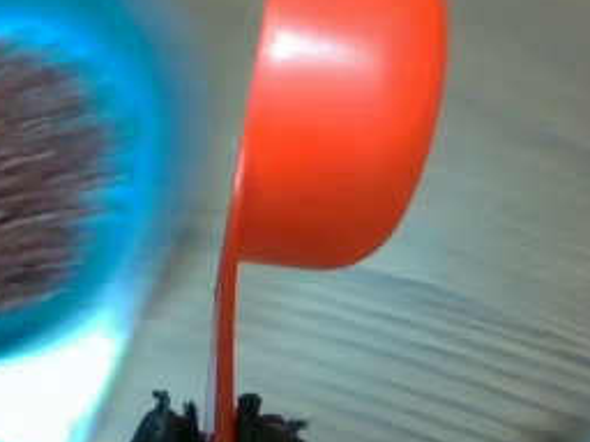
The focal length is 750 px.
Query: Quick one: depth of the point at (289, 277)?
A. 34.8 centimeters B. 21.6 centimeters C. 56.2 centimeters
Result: A
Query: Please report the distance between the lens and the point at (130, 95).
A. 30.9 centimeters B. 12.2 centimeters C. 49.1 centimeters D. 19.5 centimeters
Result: A
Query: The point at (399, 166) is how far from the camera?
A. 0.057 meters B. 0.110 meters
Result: B
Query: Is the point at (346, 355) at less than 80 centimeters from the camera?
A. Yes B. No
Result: A
